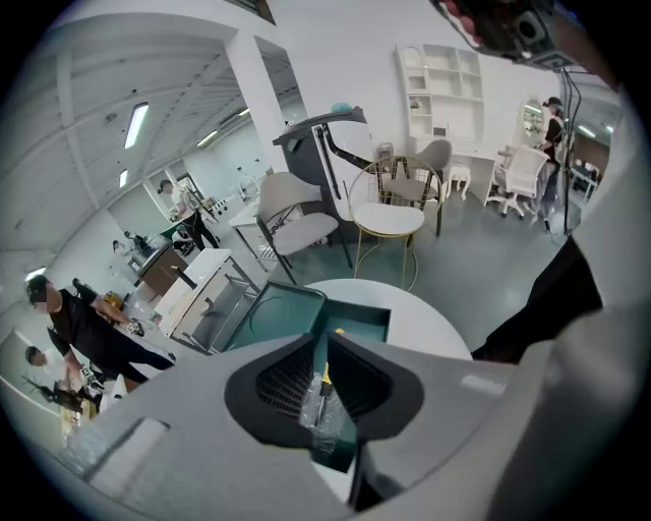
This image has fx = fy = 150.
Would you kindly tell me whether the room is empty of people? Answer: No, there are several people in the room.
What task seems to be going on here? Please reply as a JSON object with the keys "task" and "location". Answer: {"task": "using a gripper to handle a clear plastic-looking item with a yellow part at a green container", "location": "a round white table"}
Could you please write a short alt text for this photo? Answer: A fisheye view from a gripper reaching toward a green container on a round white table in a bright room with chairs and several people.
Identify whichever of point (417, 276) and the point at (358, 324) lies farther from the camera. Answer: point (417, 276)
